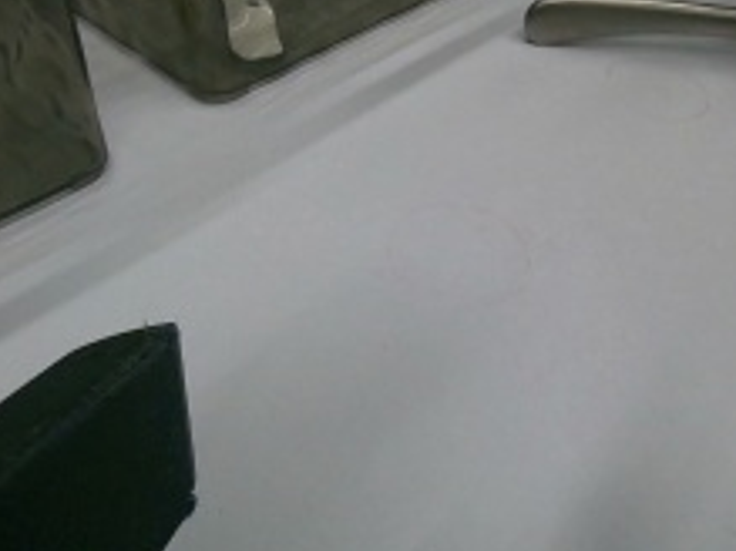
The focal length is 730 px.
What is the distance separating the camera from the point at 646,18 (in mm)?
279

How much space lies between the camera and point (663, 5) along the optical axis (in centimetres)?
27.8

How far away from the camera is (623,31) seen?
0.928ft

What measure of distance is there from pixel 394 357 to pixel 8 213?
0.105 meters

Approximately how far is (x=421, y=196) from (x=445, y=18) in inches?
4.04

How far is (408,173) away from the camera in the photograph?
225 mm

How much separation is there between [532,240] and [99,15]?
0.519 ft

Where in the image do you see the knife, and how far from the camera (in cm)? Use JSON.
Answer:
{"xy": [636, 18], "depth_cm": 27.9}

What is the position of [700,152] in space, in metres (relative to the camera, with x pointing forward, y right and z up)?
(0.242, 0.116, 0.043)

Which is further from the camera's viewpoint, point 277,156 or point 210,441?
point 277,156

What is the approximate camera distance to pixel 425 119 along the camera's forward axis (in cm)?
24.3

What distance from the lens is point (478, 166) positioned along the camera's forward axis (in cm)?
23.0

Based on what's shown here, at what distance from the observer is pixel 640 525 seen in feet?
0.502

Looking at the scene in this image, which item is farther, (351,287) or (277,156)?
(277,156)

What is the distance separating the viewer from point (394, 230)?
209mm

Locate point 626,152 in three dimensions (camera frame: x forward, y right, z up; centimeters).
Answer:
(23.9, 8.8, 4.2)

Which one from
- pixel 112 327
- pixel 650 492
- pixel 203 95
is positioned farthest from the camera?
pixel 203 95

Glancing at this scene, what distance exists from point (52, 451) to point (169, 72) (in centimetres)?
19.3
